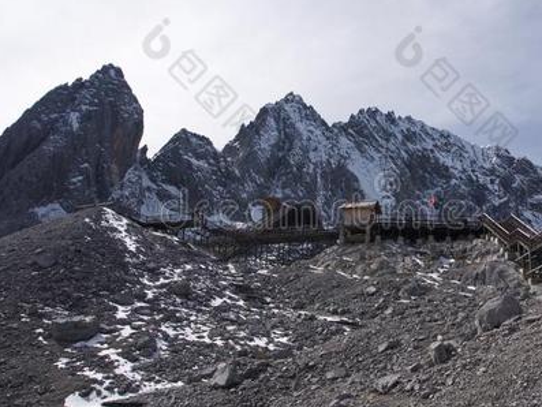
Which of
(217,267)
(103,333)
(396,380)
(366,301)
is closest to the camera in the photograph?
(396,380)

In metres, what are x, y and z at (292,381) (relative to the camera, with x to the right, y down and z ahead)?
(0.64, 5.17, 19.76)

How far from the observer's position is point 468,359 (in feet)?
53.3

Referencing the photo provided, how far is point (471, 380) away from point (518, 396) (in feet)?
5.82

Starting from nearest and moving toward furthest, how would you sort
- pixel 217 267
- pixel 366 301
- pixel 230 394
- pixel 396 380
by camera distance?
1. pixel 396 380
2. pixel 230 394
3. pixel 366 301
4. pixel 217 267

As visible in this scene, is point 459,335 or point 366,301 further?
point 366,301

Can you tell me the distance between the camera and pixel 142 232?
135ft

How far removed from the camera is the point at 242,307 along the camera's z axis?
31.5 metres

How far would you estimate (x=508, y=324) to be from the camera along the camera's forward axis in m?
18.2

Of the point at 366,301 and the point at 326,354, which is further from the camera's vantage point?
the point at 366,301

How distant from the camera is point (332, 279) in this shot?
3650 cm

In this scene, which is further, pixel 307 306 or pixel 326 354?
pixel 307 306

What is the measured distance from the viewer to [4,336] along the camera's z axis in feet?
81.9

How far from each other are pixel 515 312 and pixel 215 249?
31.8m

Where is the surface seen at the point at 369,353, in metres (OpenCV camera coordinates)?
(3.04, 4.62, 20.88)

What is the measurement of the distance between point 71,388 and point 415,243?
101 feet

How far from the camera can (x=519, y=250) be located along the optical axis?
40547mm

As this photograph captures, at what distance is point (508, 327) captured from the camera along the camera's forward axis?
17.9m

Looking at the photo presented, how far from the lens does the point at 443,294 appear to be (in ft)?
105

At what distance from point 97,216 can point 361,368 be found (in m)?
25.6

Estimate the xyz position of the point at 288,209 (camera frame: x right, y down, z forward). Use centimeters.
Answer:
(152, 53, 5759)

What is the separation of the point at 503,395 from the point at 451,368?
8.70 ft

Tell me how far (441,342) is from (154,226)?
3621 centimetres
